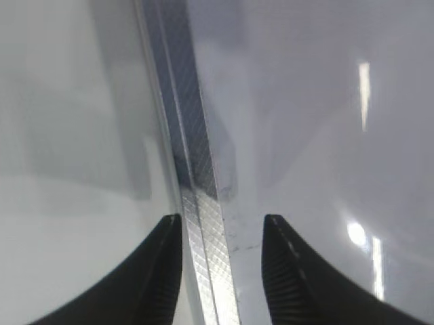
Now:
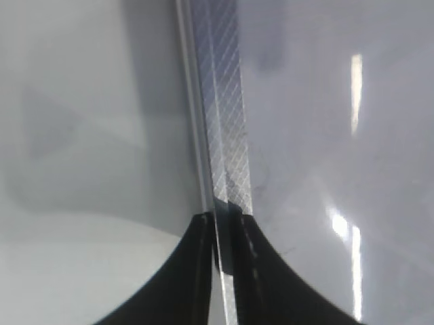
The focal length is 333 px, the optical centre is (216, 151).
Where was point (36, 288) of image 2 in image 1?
[58, 267]
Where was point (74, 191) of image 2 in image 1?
[89, 183]
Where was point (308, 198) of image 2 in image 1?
[297, 190]
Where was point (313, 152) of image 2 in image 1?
[299, 148]
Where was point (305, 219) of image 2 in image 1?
[295, 210]
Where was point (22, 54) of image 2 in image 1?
[46, 71]
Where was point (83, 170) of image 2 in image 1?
[97, 166]
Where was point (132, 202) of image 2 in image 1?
[139, 194]
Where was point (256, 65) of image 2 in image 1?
[242, 73]
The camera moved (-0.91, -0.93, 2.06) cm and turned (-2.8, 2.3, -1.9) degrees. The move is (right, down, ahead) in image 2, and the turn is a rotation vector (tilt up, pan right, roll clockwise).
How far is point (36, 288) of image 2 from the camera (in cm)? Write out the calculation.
Match in image 1: (58, 267)
Lens distortion: small
Without the rotation = (58, 267) rotated by (2.8, -2.3, 1.9) degrees = (40, 246)
Shift in y = 246 - 288 = -42 px
Pixels from centre = 246 - 151 = 95 px
Depth = (focal length * move down - pixels from centre * move ahead) / shift = (333 * (-0.93) - 95 * 2.06) / (-42) = (-309.69 - 195.7) / (-42) = -505.39 / (-42) = 12.0 cm
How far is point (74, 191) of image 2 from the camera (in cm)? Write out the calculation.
Match in image 1: (89, 183)
Lens distortion: small
Without the rotation = (89, 183) rotated by (2.8, -2.3, 1.9) degrees = (73, 163)
Shift in y = 163 - 191 = -28 px
Pixels from centre = 163 - 151 = 12 px
Depth = (focal length * move down - pixels from centre * move ahead) / shift = (333 * (-0.93) - 12 * 2.06) / (-28) = (-309.69 - 24.72) / (-28) = -334.41 / (-28) = 11.9 cm
